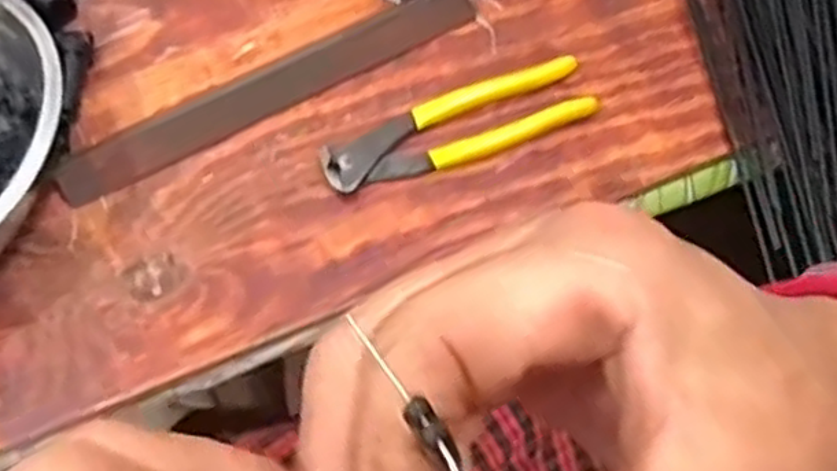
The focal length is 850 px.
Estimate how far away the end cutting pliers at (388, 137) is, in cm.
49.5
